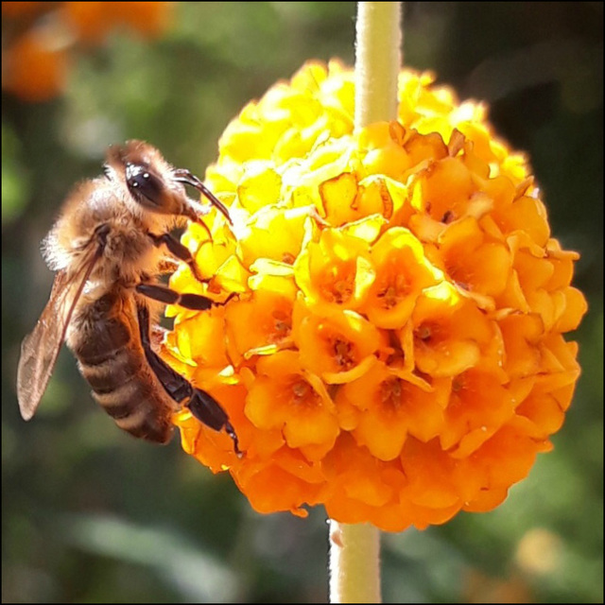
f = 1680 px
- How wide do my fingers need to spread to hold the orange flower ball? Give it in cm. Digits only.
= 2.0
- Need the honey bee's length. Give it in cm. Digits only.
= 1.3
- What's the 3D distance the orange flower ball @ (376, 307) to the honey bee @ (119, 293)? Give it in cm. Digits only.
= 1.5
